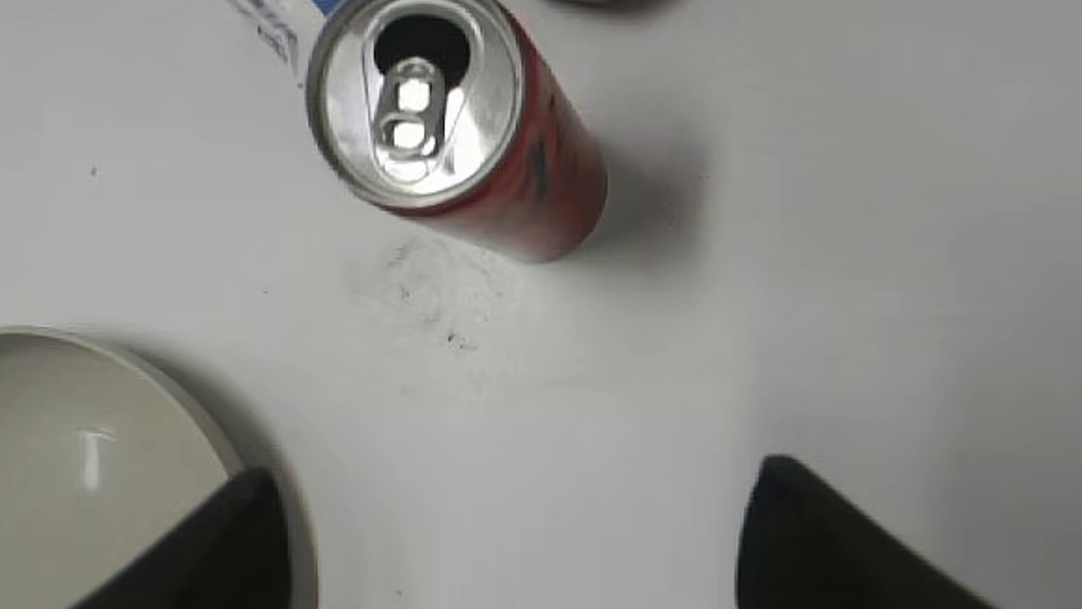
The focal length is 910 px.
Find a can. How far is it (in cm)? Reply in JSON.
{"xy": [443, 120], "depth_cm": 21.0}
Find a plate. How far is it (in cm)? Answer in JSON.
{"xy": [66, 454], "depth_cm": 38.8}
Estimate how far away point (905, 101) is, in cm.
31.9
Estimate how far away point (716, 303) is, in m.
0.33
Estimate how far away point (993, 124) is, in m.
0.31
